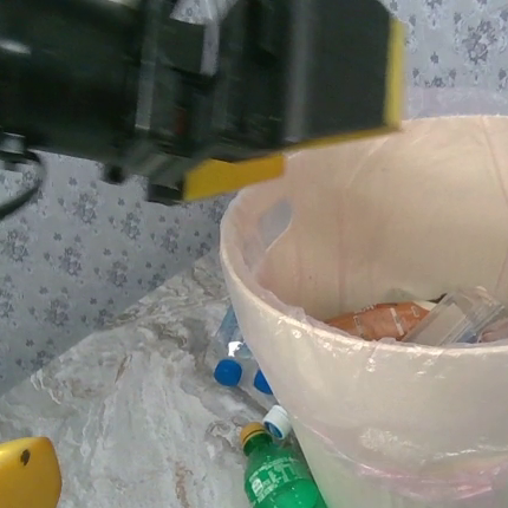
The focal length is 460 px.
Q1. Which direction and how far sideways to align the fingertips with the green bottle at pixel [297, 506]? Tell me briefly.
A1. Looks like 1.4 cm right.

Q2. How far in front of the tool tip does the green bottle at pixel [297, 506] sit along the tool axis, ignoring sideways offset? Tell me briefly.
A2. 20.3 cm.

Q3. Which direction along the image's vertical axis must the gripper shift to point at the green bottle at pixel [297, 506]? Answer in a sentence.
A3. Go down.

